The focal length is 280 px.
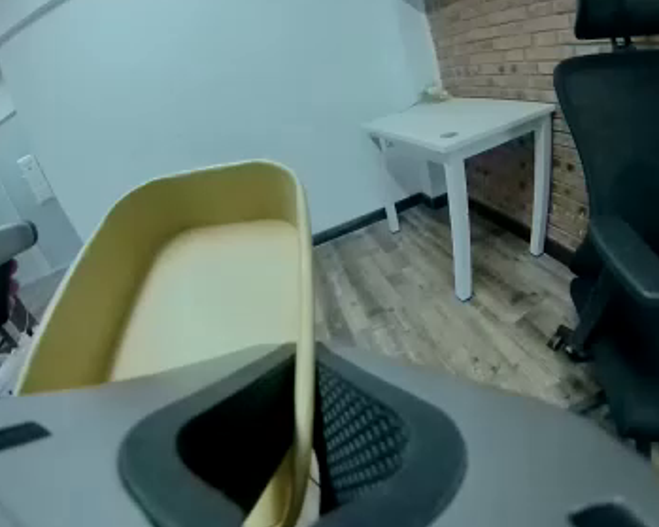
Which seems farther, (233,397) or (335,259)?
(335,259)

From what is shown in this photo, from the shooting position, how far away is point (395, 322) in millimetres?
1327

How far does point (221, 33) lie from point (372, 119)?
1.036 metres

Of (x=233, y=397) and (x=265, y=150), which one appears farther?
(x=265, y=150)

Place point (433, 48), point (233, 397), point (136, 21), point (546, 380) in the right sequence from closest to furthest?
point (233, 397), point (546, 380), point (136, 21), point (433, 48)

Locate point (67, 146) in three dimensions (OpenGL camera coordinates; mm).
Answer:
(-1600, 648, -1240)

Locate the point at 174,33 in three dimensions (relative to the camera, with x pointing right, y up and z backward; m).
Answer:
(-0.842, 1.220, -1.103)

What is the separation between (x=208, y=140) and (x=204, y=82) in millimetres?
338

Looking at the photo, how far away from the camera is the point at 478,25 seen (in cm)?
98.0

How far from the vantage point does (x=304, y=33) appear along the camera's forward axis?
1.269 meters

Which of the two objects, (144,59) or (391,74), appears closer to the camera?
(144,59)

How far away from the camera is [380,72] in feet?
4.850

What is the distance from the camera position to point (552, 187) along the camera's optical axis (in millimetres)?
1110

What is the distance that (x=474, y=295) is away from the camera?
1286 mm

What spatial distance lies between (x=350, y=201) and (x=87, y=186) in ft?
5.657

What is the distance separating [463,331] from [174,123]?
1817 mm

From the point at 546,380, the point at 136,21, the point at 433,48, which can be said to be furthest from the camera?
the point at 433,48

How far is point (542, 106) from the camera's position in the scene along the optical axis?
90.4cm

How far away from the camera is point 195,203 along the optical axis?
6.84 inches

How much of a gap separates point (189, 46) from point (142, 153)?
2.247ft

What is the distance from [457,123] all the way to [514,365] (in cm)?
96.3

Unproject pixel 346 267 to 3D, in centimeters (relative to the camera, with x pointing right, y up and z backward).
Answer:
(10.3, -2.4, -173.5)

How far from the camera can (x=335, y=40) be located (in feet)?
4.349
